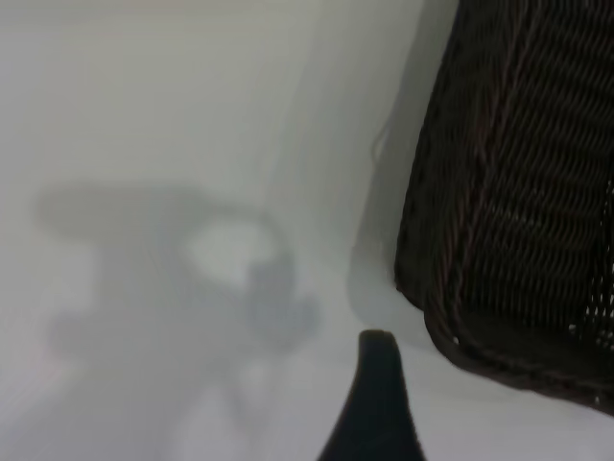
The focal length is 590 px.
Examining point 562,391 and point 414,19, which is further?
point 414,19

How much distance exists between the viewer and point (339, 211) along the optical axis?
38.5 centimetres

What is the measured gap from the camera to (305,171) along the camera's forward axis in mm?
380

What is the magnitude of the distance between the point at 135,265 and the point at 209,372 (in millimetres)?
79

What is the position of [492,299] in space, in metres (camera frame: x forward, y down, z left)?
(0.389, 0.041, -0.118)

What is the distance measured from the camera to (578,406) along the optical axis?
0.426 metres

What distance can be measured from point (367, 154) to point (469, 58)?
0.092 m

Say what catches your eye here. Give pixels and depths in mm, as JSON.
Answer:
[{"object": "black basket", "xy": [523, 192], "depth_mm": 397}, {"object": "white worktop", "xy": [144, 115], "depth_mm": 356}]

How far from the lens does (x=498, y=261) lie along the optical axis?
392 millimetres

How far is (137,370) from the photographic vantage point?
0.353m

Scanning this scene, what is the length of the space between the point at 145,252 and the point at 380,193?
0.155 meters

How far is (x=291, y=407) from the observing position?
0.375 meters

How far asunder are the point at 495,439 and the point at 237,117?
0.915 feet

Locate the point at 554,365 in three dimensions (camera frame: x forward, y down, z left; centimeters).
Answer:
(30.9, 6.7, -12.6)

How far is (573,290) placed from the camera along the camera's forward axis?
1.330 feet

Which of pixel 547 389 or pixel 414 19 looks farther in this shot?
pixel 414 19

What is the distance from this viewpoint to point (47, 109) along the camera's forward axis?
1.127 ft
